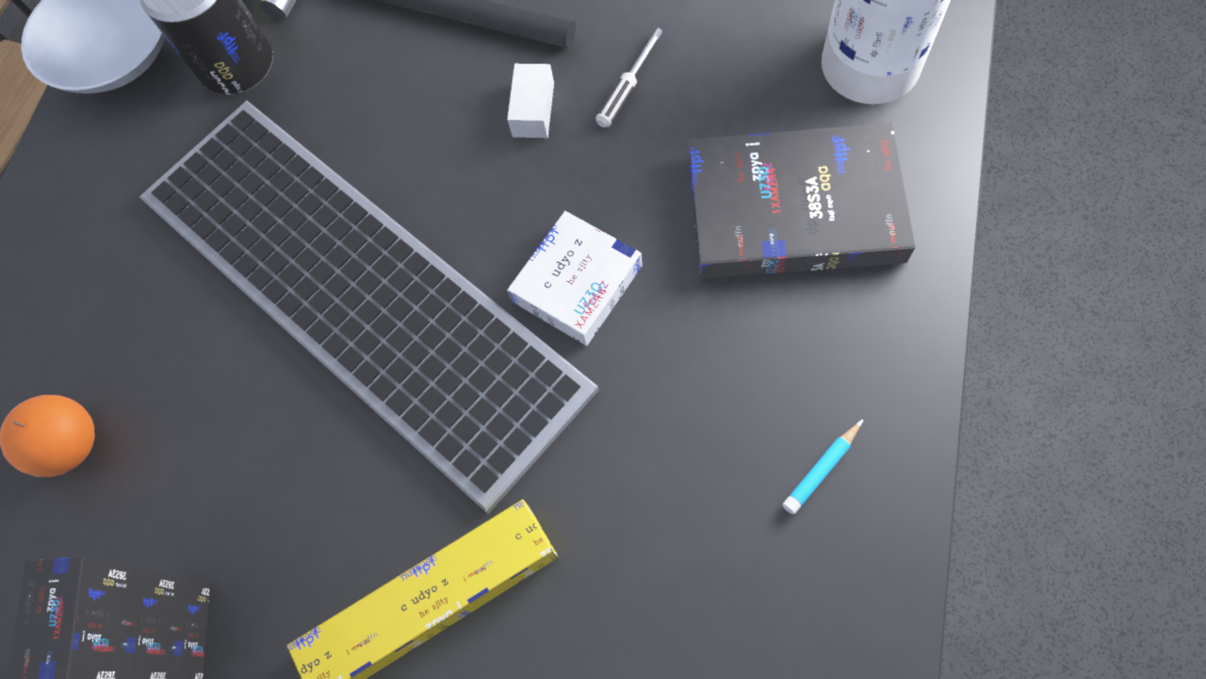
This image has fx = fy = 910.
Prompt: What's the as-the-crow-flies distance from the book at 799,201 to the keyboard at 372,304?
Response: around 36.2 centimeters

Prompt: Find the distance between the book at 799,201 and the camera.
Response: around 74.9 centimeters

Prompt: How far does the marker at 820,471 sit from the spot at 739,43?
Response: around 40.4 centimeters

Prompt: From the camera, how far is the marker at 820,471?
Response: around 68.7 centimeters

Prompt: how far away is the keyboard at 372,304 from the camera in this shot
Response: around 75.7 centimeters

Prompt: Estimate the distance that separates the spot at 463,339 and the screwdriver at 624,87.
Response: around 27.3 centimeters

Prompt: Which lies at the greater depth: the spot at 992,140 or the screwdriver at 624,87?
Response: the spot at 992,140

